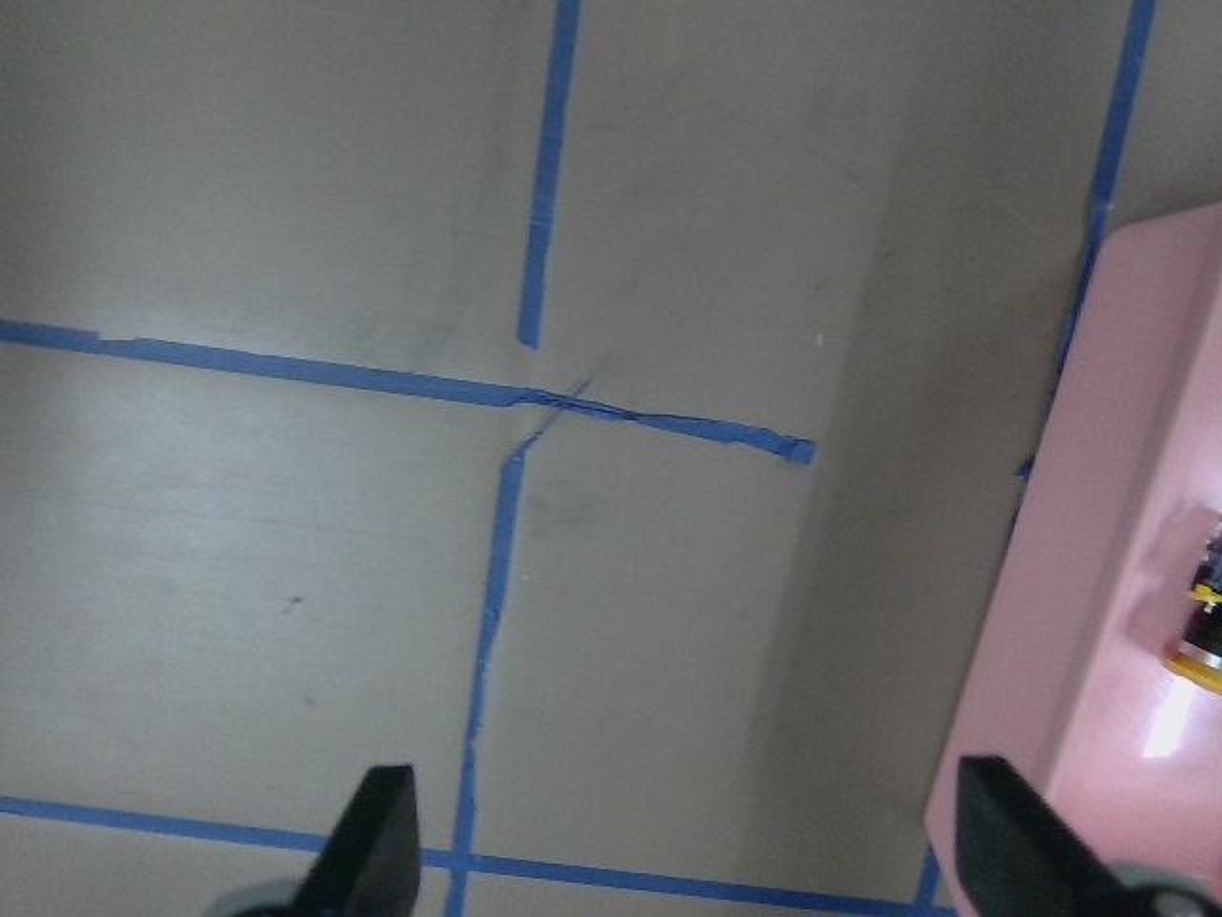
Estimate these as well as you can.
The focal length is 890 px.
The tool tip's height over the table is 248 millimetres.
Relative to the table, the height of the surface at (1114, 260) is 16 millimetres.
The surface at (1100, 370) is 34 millimetres above the table.
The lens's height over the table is 392 millimetres.
